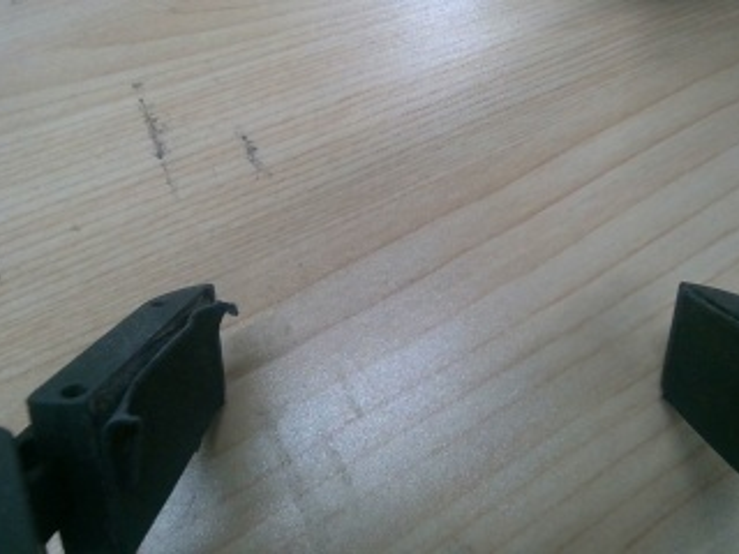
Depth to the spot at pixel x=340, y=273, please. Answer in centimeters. 11.4
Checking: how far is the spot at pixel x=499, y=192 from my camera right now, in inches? 4.8
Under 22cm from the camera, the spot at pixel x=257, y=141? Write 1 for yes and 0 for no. 1
